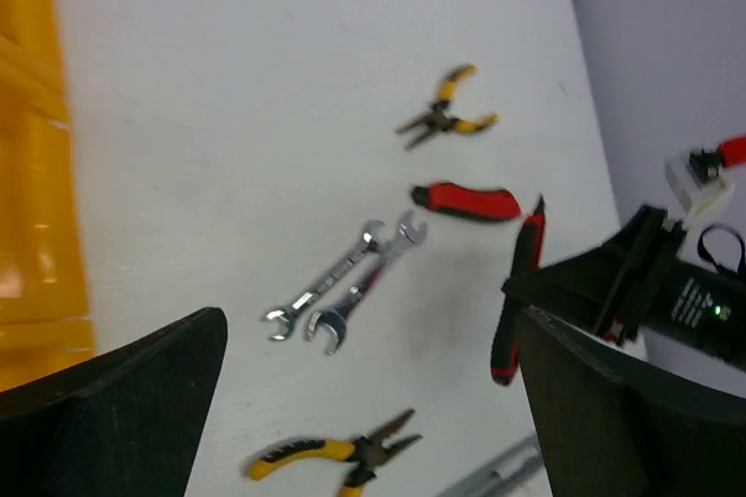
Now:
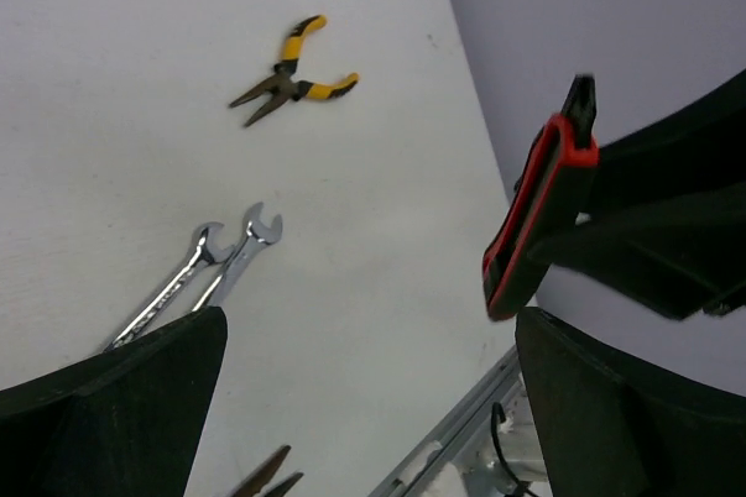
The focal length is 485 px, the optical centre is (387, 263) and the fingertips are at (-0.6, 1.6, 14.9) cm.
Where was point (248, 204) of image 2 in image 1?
[403, 210]
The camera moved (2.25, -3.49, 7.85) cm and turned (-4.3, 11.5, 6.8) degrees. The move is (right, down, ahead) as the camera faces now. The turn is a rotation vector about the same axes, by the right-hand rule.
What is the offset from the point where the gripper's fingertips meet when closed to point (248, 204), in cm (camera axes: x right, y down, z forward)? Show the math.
Match in image 1: (403, 210)
Lens distortion: small
Without the rotation = (403, 210) rotated by (4.3, -11.5, -6.8) degrees = (296, 176)
Shift in x = 296 - 248 = 48 px
Pixels from centre = 296 - 387 = -91 px
Depth = (focal length * move right - pixels from centre * move ahead) / shift = (485 * 2.25 - (-91) * 7.85) / 48 = (1091.25 - (-714.35)) / 48 = 1805.6 / 48 = 37.6 cm
Right of the camera: about -10.9 cm
Down from the camera: about -4.6 cm
Offset = (right, down, depth) - fingertips = (-10.9, -4.6, 37.6) - (-0.6, 1.6, 14.9) = (-10.3, -6.2, 22.7) cm
Would closing now pinch that exact spot? no
